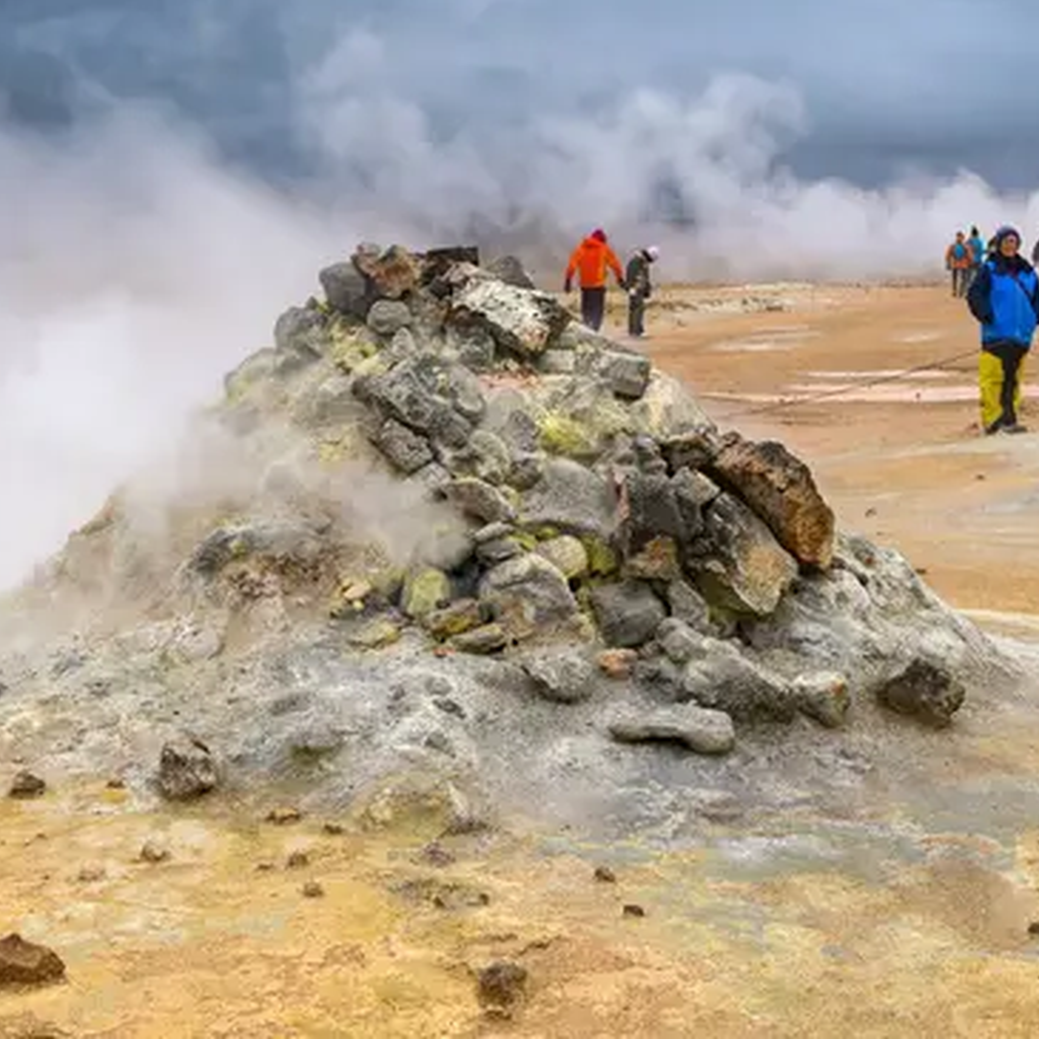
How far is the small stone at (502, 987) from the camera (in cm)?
307.6
